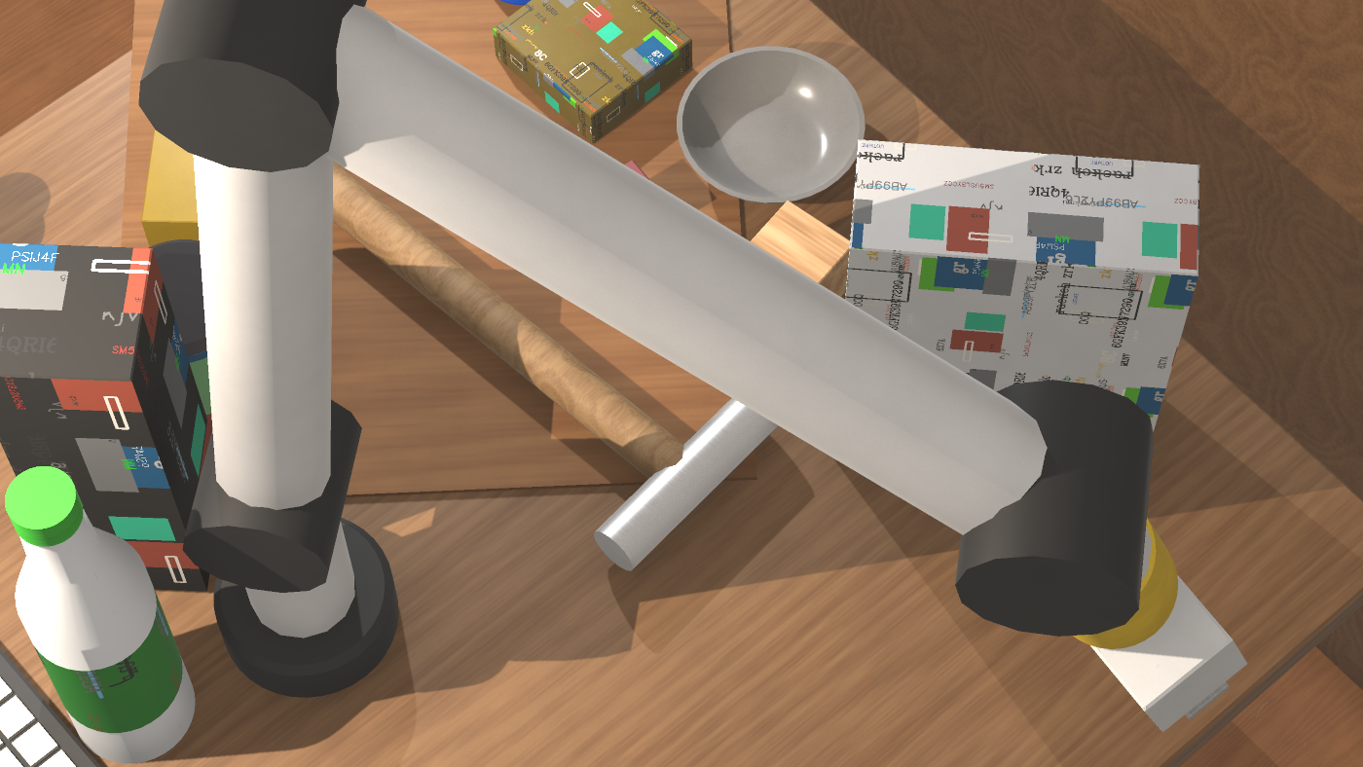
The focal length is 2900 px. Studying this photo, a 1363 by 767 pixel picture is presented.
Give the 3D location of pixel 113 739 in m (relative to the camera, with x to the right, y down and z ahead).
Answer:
(-0.272, 0.171, 1.390)

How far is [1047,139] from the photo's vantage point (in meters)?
2.012

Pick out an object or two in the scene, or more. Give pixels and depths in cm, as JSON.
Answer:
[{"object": "bottle", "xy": [96, 624], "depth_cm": 129.0}]

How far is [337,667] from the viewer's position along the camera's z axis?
1.408m

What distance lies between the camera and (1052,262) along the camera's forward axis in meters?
1.311

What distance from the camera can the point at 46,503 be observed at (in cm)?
122.9

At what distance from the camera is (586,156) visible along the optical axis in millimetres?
1018

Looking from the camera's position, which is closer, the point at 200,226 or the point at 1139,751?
the point at 200,226

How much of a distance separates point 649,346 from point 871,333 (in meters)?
0.080

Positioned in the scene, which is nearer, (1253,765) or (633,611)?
(633,611)

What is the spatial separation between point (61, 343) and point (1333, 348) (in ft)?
3.014

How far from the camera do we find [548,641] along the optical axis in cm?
144.8

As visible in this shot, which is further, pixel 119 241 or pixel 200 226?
pixel 119 241

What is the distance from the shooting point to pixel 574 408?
1.487 m

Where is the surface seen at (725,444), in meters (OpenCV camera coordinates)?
(0.022, 0.031, 1.469)

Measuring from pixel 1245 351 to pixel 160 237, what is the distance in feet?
2.614

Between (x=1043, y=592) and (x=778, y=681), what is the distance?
38.7 centimetres

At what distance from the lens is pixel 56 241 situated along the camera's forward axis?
156.3 cm
